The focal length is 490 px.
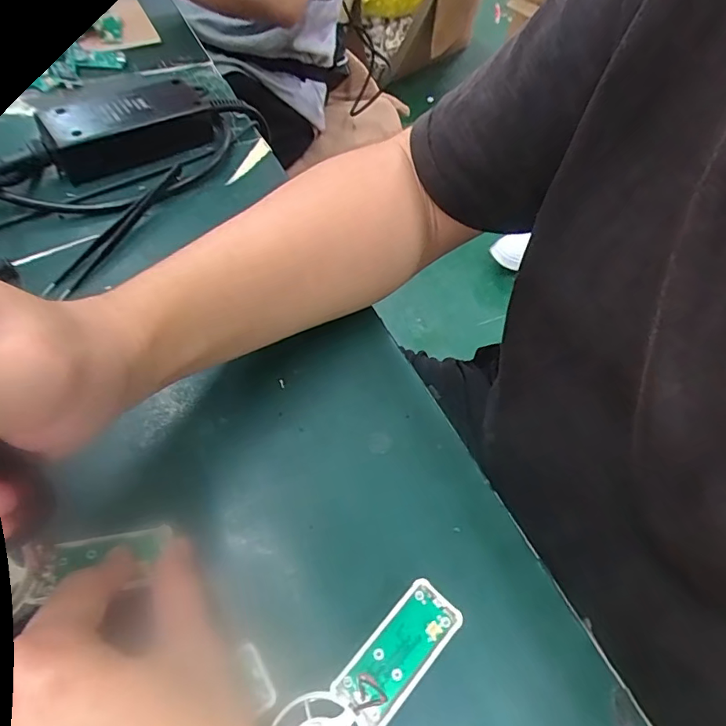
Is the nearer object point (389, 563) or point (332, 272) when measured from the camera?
point (389, 563)

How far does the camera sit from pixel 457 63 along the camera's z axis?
6.794 feet

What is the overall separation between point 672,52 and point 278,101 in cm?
63.6

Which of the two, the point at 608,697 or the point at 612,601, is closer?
the point at 608,697

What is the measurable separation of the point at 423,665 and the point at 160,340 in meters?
0.17

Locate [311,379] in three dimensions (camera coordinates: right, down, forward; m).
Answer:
(-0.030, 0.010, 0.288)

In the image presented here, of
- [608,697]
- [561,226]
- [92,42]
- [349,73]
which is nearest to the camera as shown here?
[608,697]

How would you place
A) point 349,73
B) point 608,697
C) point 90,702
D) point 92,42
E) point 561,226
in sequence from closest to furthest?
point 90,702
point 608,697
point 561,226
point 92,42
point 349,73

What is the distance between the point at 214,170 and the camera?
15.05 inches

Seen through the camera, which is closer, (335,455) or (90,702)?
(90,702)

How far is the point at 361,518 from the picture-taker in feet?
0.80

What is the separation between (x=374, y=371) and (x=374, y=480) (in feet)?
0.23

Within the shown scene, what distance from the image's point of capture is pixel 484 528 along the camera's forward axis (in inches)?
9.68

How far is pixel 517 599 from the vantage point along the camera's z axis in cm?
22.7

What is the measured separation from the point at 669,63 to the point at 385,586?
0.828ft

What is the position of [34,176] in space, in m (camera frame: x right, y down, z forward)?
(-0.240, -0.136, 0.358)

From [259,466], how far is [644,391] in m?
0.20

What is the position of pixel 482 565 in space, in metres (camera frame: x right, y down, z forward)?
(0.058, 0.098, 0.235)

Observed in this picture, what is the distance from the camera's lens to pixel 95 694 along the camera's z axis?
13.0 centimetres

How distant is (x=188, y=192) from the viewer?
36.5 cm

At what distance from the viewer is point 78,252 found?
0.33 m

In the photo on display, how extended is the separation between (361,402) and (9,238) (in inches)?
10.70

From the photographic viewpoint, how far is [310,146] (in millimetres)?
807
